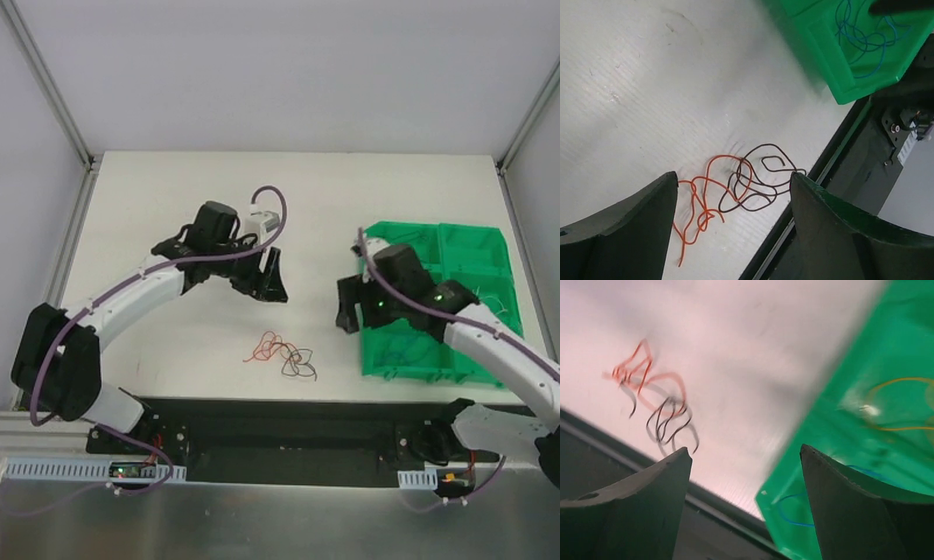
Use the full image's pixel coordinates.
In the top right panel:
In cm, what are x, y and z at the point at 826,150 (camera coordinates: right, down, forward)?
(10.5, 1.5, 38.8)

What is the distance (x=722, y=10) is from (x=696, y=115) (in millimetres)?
105

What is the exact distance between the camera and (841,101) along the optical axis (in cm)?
34.6

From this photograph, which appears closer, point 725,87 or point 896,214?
point 725,87

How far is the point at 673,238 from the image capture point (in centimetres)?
27.3

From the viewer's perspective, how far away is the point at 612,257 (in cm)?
7.3

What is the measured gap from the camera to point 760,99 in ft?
1.039

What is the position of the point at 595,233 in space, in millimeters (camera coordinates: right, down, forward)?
(-38, 24, 71)

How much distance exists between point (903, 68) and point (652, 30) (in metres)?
0.266

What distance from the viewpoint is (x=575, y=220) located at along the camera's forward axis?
0.736ft

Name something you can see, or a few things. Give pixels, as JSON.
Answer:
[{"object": "black wire", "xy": [773, 186]}, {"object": "blue wire", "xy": [861, 34]}, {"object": "red wire", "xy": [700, 196]}]

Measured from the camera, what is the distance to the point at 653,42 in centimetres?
24.6

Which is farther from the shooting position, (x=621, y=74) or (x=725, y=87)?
(x=725, y=87)

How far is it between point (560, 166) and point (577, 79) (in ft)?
0.223

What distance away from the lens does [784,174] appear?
348 mm

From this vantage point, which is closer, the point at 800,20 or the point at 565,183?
the point at 565,183

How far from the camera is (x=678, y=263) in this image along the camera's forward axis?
0.279 metres

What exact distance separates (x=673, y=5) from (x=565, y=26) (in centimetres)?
8.9
